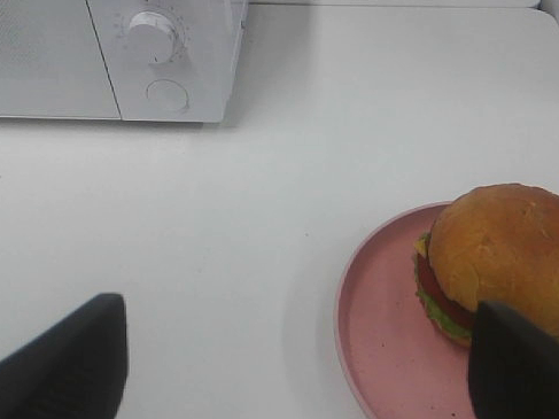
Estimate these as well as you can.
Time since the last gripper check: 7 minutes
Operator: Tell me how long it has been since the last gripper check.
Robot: It has been 7 minutes since the last gripper check.
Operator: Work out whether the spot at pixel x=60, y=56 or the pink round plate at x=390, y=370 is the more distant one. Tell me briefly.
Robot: The spot at pixel x=60, y=56 is farther.
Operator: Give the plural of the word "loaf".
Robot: Loaves
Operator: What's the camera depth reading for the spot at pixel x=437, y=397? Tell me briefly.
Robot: About 13.6 inches from the camera.
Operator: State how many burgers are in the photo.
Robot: There is one burger.
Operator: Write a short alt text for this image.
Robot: A burger sits on a pink plate on a white surface, with a grey panel with a knob behind and dark gripper fingers in the foreground.
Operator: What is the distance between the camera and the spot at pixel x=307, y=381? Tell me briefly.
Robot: Around 14.4 inches.
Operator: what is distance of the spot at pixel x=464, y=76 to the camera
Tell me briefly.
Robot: Looks like 22.8 inches.
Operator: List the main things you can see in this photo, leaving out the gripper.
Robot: A burger on a pink plate, a white surface and part of a grey panel with a round knob are in view.
